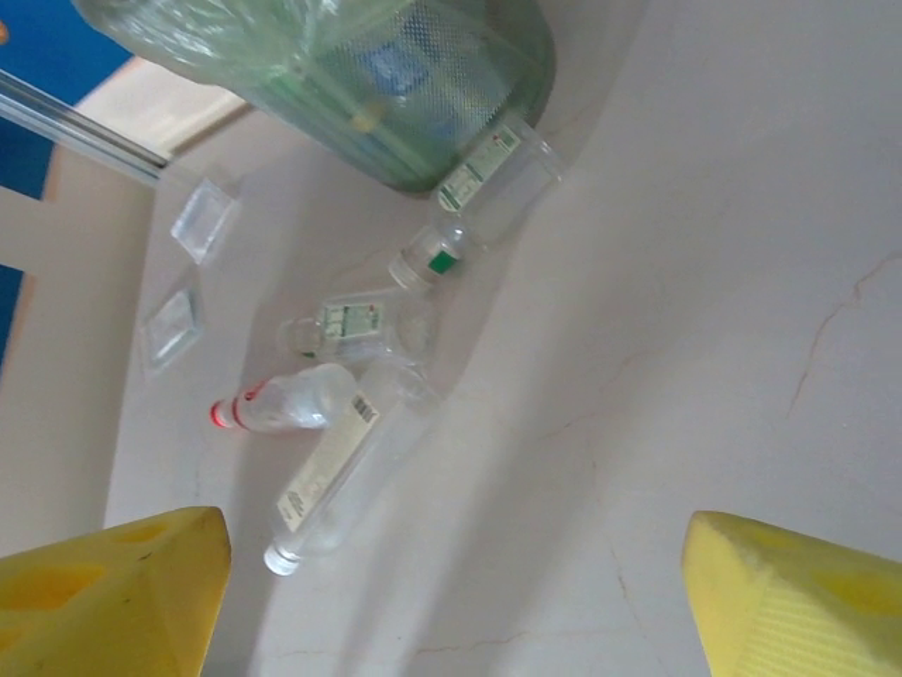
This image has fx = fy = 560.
Operator: Sliding the red-capped bottle at (289, 402) away from the small green-labelled bottle at (437, 258)? Push it left or right, as the camera sees it?
Robot: left
Operator: If the image were flipped top-to-bottom, would the red-capped bottle at (289, 402) lie to the left or right of the small green-labelled bottle at (437, 258)?
Robot: left
